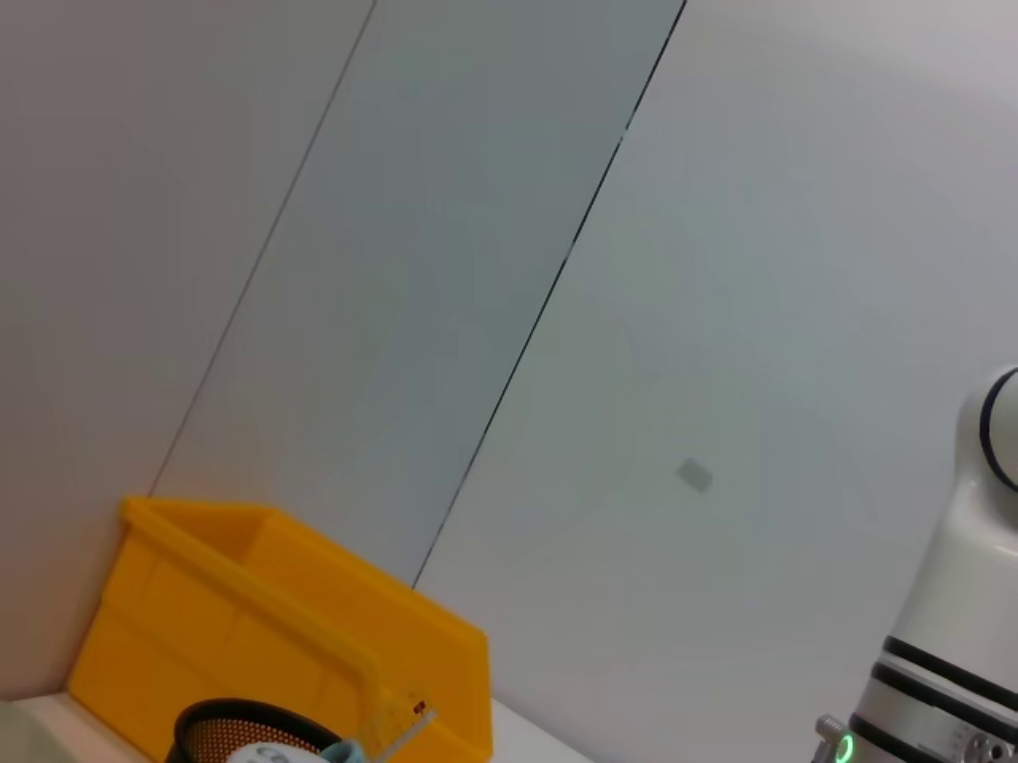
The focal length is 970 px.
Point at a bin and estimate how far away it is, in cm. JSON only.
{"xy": [272, 638], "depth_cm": 50.0}
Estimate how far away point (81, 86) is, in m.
0.417
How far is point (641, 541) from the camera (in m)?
0.876
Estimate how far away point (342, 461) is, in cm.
72.6
